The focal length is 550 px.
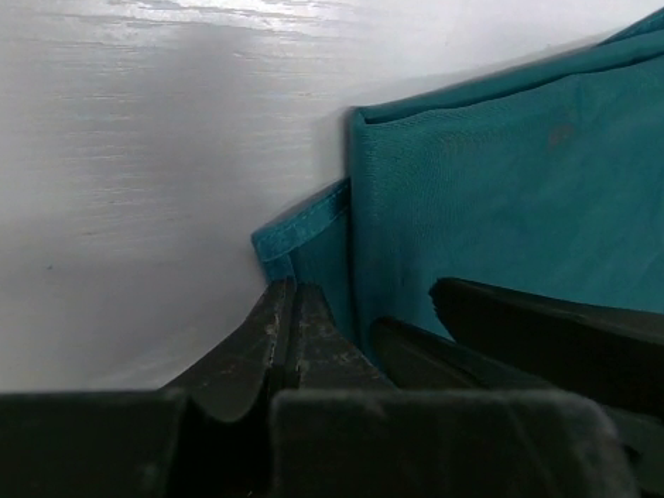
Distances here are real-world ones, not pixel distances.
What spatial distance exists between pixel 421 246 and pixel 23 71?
0.414 ft

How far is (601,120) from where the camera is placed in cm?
22.1

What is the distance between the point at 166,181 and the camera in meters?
0.132

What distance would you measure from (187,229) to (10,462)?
0.368 feet

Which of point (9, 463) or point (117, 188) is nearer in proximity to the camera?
point (9, 463)

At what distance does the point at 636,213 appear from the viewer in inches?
10.36

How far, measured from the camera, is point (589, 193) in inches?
9.33

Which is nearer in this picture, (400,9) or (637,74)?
(400,9)

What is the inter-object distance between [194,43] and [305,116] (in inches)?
1.43

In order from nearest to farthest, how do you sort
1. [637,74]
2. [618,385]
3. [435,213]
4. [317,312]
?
[317,312] < [618,385] < [435,213] < [637,74]

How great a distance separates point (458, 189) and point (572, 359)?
0.068 metres

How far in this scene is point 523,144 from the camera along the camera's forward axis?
0.655 ft

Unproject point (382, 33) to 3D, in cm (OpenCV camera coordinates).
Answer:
(1.4, -6.1, 15.4)

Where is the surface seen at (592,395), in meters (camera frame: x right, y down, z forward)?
(0.067, 0.038, 0.144)

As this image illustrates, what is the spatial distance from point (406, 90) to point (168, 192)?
7.8 cm

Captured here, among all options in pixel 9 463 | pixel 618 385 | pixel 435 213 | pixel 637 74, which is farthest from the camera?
pixel 637 74

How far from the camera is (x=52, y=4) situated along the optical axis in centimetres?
10.6

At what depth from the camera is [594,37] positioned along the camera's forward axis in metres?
0.211

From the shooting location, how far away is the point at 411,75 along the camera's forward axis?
16.5 centimetres

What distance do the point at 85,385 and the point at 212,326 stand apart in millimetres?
36

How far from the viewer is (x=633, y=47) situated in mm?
218

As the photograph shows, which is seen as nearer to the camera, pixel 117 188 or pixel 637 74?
pixel 117 188

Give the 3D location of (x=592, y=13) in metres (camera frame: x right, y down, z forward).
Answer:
(0.098, -0.088, 0.205)
